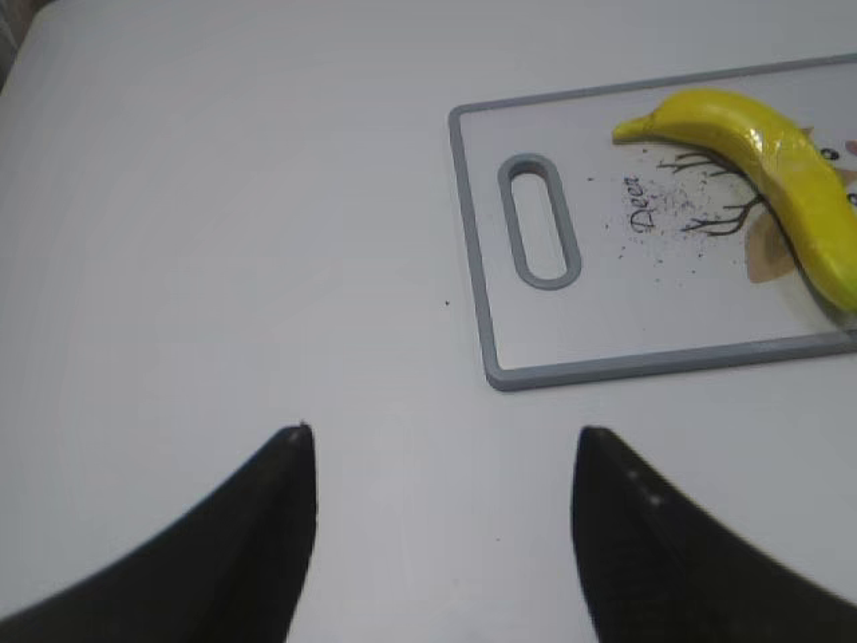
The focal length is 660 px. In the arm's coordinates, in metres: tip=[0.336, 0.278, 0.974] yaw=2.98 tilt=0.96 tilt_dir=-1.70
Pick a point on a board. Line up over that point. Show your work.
Board: at (489, 268)
Going straight down, the gripper lands: below the image
Gap right in the image ≈ 0.023 m
Gap up in the image ≈ 0.206 m
Image right, in the arm's axes = (cos(yaw), sin(yaw)) = (cos(2.98), sin(2.98)) = (-0.987, 0.161)
Image up, in the arm's axes = (-sin(yaw), cos(yaw)) = (-0.161, -0.987)
Move = gap right * image right + gap up * image up = 0.023 * (-0.987, 0.161) + 0.206 * (-0.161, -0.987) = (-0.056, -0.200) m
Target = tip + move = (0.336, 0.278) + (-0.056, -0.200) = (0.280, 0.078) m
Length of the move = sqrt((-0.056)^2 + (-0.200)^2) = 0.208 m
Lined up to begin with (within 0.02 m)? 0.208 >= 0.02, so no
